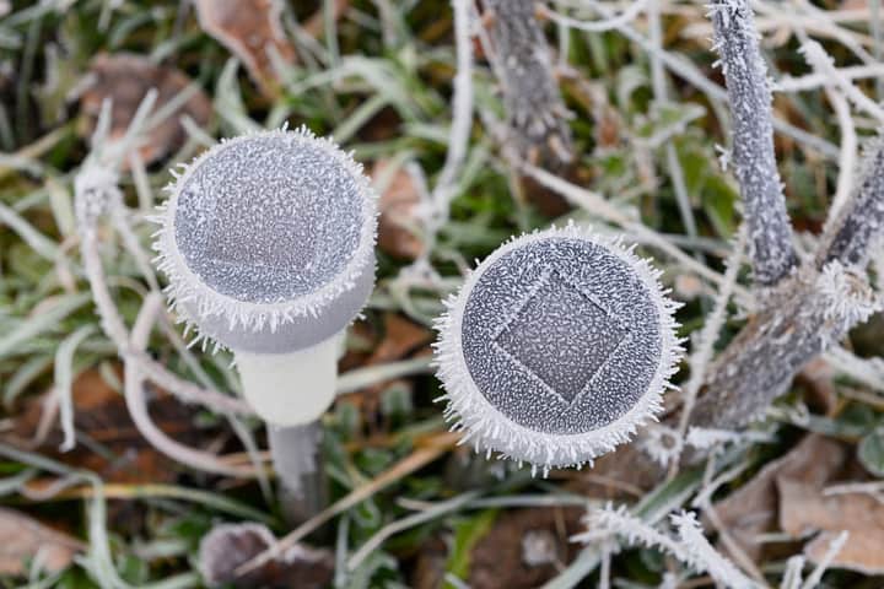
Estimate how far the bare branch near [783, 341] lies from point [731, 30] in the physical scene. 11.0 cm.
Estimate how far the frost-covered twig near [710, 333] lies from point [163, 403] in the physical scene. 23.3 cm.
Estimate how far the frost-covered solar lamp near [273, 261] lies from point [732, 393] in the physical scene. 19.9 cm.
Is the distance from the camera to point [163, 403] smaller than the distance from the camera to the bare branch near [783, 341]? No.
How far into the scene is the frost-covered solar lamp near [273, 261], counting from the camera? 38.0 cm.
